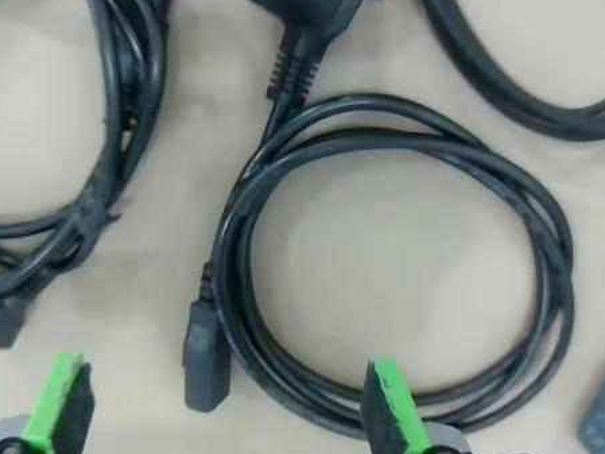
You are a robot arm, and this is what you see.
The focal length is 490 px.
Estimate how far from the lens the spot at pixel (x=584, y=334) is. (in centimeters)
approx. 21.7 centimeters
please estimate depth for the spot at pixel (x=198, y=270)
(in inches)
approx. 7.9 inches
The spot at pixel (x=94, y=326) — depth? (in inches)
approx. 8.0 inches
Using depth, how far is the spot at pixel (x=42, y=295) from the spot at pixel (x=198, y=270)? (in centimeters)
approx. 7.6 centimeters
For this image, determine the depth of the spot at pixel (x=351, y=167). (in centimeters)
approx. 19.4 centimeters
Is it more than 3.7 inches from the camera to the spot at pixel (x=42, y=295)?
yes
